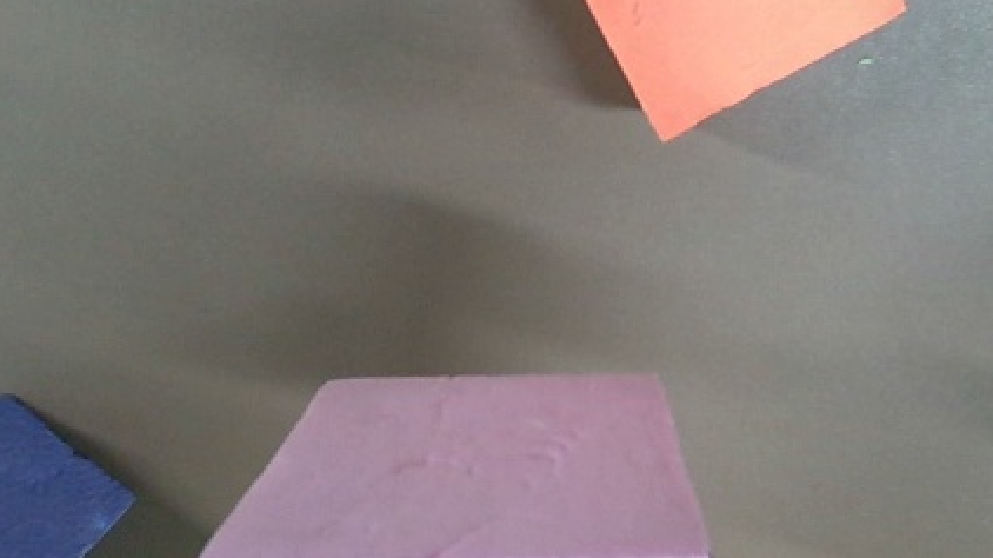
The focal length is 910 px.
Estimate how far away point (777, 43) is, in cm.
20.2
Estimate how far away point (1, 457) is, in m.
0.290
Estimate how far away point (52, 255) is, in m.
0.296
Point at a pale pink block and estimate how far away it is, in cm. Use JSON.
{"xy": [488, 537], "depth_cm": 11.4}
